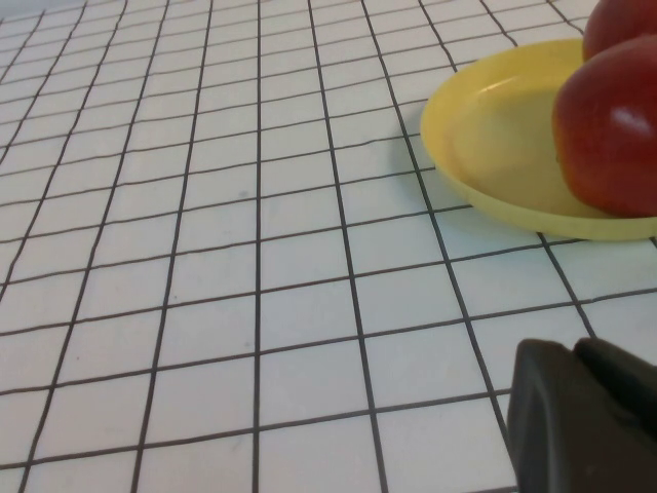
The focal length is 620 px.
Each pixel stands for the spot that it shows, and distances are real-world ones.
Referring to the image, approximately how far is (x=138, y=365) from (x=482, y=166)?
217 millimetres

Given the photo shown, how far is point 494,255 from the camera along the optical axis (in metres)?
0.31

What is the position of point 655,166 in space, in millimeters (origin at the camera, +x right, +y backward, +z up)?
(138, -263, 39)

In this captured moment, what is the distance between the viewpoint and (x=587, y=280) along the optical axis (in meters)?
0.29

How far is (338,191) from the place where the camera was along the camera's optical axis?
14.54 inches

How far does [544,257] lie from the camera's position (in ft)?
1.00

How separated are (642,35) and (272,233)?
0.688 feet

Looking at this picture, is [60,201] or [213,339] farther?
[60,201]

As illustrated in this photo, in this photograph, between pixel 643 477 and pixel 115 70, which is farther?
pixel 115 70

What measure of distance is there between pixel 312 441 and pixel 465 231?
14.0cm

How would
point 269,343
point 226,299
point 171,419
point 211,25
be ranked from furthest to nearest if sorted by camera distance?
1. point 211,25
2. point 226,299
3. point 269,343
4. point 171,419

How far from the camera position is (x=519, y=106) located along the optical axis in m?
0.40

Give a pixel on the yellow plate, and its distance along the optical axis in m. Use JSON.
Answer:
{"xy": [482, 135], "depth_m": 0.382}

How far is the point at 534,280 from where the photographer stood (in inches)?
11.60

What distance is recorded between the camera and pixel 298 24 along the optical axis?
560mm

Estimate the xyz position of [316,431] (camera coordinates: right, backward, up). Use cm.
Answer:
(-0.3, -25.4, -7.0)

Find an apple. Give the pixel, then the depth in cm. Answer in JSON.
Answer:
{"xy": [611, 127], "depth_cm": 26.8}

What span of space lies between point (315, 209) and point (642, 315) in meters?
0.18

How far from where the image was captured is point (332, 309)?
0.987ft
